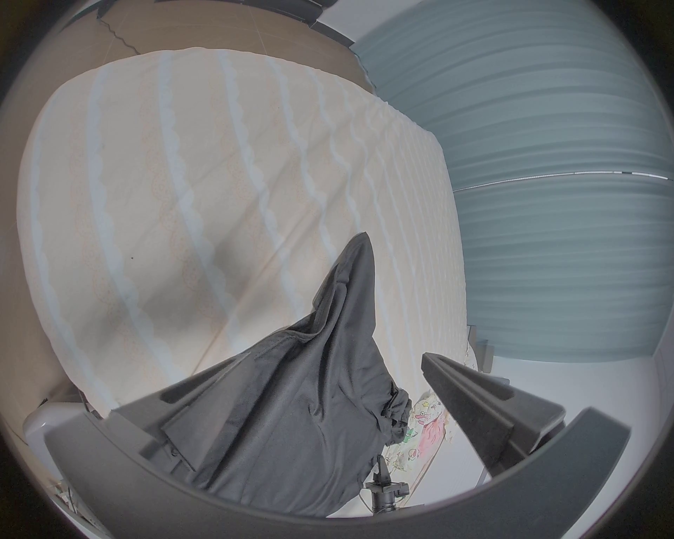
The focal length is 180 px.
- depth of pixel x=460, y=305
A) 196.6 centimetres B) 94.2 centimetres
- B
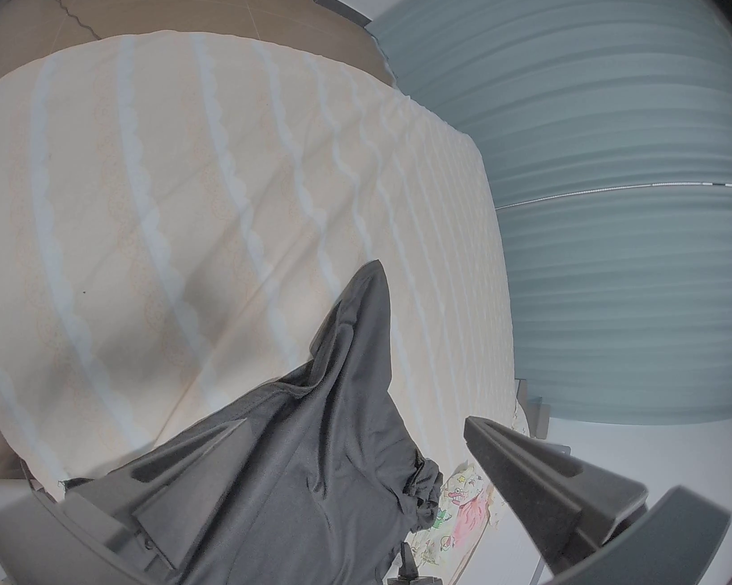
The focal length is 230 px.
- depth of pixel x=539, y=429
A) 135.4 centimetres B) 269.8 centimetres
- A
